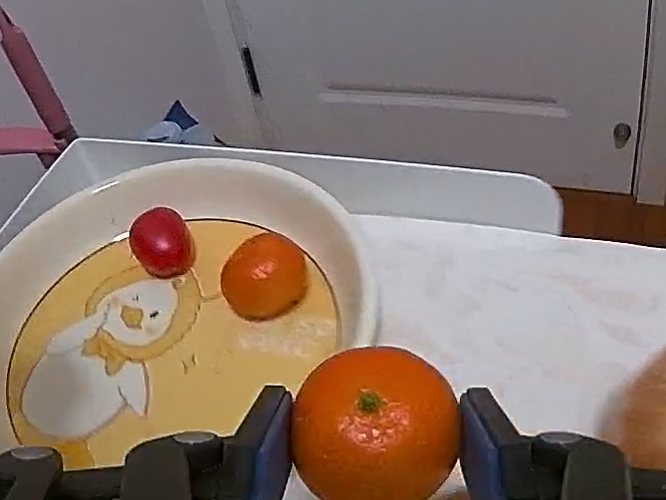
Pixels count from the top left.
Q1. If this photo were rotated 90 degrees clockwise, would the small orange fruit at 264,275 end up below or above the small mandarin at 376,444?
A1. above

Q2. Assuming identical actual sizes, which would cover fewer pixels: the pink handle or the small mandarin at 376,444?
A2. the pink handle

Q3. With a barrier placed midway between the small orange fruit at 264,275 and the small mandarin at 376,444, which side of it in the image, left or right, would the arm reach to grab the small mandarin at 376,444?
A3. right

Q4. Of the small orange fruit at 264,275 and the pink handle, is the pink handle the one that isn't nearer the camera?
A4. yes

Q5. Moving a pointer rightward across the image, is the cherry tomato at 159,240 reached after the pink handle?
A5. yes

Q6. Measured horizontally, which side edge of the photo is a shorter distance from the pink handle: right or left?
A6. left

